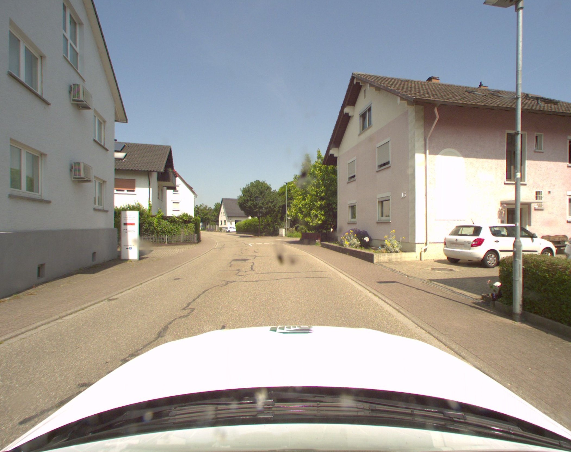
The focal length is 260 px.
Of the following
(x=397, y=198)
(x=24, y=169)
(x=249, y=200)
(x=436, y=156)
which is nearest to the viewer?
(x=24, y=169)

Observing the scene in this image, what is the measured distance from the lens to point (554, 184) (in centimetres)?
1220

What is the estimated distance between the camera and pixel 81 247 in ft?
31.0

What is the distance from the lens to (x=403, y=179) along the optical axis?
38.2ft

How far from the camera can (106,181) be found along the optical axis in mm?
12196

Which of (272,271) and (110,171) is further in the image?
(110,171)

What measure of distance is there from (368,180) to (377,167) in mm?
1011

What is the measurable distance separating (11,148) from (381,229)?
13.5 meters

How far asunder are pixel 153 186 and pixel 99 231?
15.7 meters

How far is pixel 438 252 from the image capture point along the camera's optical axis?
36.3 feet

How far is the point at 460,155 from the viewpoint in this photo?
11.3m

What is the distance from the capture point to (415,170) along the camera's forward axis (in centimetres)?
1088

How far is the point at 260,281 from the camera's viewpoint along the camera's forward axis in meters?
7.71

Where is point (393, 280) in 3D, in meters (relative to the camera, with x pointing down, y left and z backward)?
(1.47, -2.94, -7.15)

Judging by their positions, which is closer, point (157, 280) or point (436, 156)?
point (157, 280)

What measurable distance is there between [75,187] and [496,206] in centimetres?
1677

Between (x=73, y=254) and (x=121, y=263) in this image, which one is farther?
(x=121, y=263)

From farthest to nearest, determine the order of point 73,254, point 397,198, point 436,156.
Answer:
point 397,198
point 436,156
point 73,254

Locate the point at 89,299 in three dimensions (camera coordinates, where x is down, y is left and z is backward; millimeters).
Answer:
(1595, 4293, -5839)

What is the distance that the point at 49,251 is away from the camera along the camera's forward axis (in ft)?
24.7

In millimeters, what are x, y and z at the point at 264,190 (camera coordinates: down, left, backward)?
(-4901, 2840, -36660)

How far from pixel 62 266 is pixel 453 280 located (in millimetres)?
11321

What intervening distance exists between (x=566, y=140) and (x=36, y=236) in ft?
68.5
